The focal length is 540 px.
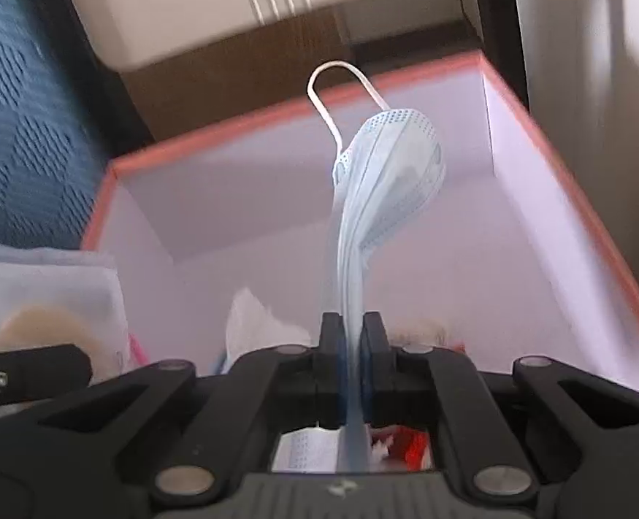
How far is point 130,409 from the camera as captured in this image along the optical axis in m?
0.076

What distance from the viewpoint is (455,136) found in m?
0.403

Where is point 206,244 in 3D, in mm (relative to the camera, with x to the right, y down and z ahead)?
(-99, -12, 468)

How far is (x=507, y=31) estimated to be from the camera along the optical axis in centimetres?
36.3

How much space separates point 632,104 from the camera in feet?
1.353

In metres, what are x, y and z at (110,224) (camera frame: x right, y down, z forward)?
(-0.154, -0.023, 0.378)

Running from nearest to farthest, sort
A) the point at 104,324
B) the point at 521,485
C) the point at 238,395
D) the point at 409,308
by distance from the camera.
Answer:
the point at 521,485 → the point at 238,395 → the point at 104,324 → the point at 409,308

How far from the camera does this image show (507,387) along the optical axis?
0.285 ft

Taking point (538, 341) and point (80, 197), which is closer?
point (538, 341)

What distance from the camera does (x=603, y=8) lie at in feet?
1.368

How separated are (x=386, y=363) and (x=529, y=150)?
250 mm

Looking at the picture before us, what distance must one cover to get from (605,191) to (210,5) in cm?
45.3

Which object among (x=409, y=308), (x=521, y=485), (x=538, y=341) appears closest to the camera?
(x=521, y=485)

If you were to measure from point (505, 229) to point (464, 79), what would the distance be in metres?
0.116

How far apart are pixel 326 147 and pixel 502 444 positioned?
0.358 m

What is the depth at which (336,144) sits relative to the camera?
40.4 centimetres

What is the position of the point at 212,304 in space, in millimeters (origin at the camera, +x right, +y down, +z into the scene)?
(-87, 37, 436)

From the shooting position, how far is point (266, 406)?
8.2 centimetres

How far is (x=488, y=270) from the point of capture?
0.374 metres

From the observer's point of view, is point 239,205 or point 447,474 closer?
point 447,474

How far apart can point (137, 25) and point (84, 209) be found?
0.186 meters

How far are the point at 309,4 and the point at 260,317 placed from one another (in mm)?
218

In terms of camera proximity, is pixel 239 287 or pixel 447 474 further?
pixel 239 287
